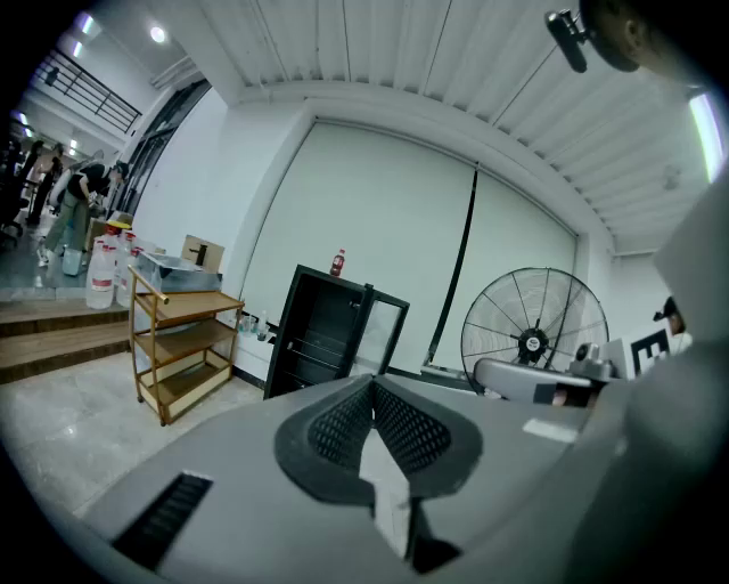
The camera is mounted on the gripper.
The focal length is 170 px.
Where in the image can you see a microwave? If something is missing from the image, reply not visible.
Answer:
not visible
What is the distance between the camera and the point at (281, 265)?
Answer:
Estimated at 4.4 ft.
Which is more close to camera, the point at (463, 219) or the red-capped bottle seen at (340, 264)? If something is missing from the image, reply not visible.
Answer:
The red-capped bottle seen at (340, 264), it seems.
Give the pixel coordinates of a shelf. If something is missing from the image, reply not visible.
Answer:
(304, 357)
